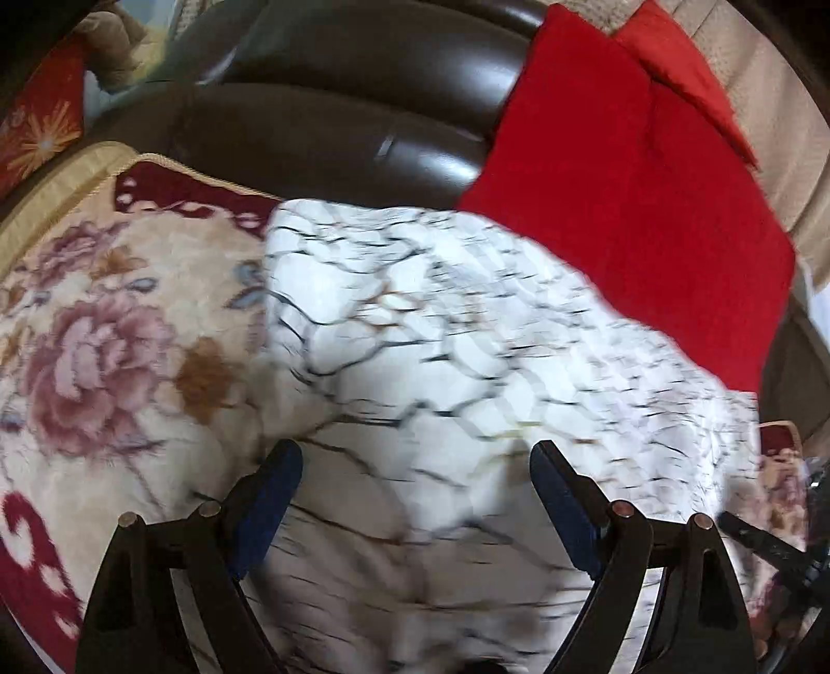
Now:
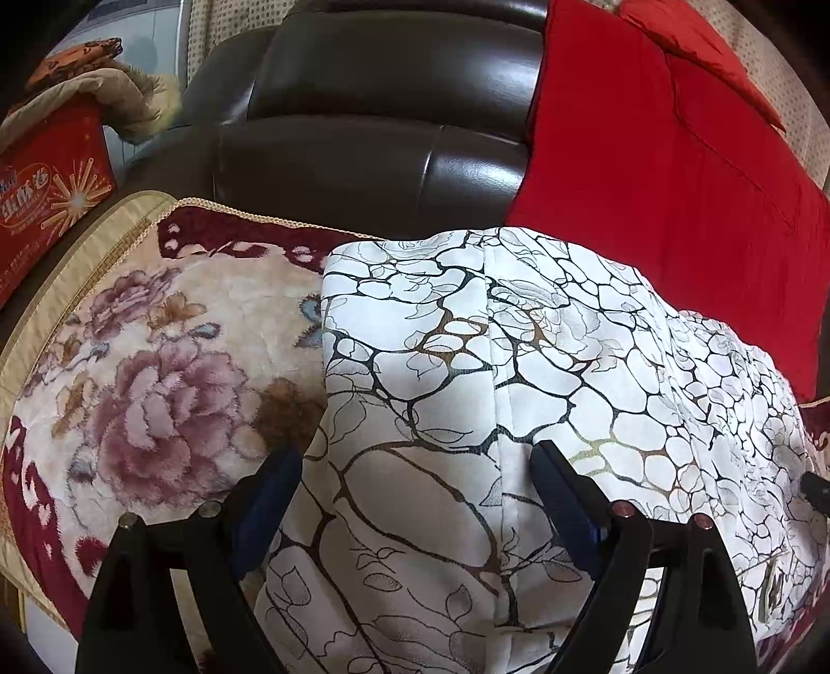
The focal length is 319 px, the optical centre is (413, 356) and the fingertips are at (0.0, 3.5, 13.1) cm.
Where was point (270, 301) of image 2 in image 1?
[208, 261]
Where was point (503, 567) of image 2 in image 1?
[405, 541]
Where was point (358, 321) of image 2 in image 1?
[300, 286]
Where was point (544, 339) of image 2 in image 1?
[480, 323]
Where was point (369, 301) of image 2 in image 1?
[312, 262]
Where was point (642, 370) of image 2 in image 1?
[578, 365]
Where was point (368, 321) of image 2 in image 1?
[309, 286]
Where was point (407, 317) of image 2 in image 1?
[346, 287]
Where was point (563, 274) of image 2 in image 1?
[506, 266]
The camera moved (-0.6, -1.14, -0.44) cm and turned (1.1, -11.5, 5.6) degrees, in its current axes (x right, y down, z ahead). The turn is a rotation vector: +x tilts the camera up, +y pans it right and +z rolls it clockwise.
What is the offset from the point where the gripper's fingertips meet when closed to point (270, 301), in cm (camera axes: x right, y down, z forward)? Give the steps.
Same point in image 1: (208, 261)
Lens distortion: too large to triangulate
Estimated depth ≈ 24.0 cm
Right of the camera ≈ -11.8 cm
Down from the camera ≈ -4.5 cm
From the fingertips = (right, down, depth) − fingertips = (-11.8, -4.5, 24.0) − (0.0, 3.5, 13.1) = (-11.8, -8.0, 10.9) cm
Between the fingers? no
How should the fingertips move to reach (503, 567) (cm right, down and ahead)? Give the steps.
Same point in image 1: (405, 541)
Lens distortion: too large to triangulate
Estimated depth ≈ 8.9 cm
Right of the camera ≈ 3.1 cm
Down from the camera ≈ 7.2 cm
From the fingertips = (right, down, depth) − fingertips = (3.1, 7.2, 8.9) − (0.0, 3.5, 13.1) = (3.1, 3.7, -4.2) cm
Between the fingers? no
